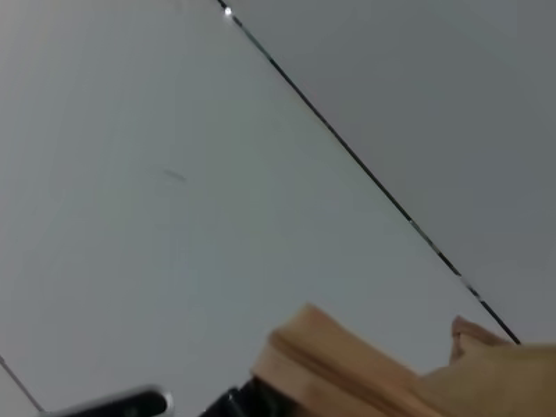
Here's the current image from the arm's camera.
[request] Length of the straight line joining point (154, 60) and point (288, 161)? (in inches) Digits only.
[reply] 7.1
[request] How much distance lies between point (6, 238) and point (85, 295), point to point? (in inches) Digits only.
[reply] 3.8
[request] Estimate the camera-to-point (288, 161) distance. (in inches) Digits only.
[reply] 35.5
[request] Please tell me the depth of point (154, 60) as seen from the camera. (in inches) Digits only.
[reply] 35.1
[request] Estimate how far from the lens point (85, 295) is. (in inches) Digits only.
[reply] 32.7
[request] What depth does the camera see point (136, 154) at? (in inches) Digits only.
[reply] 34.1
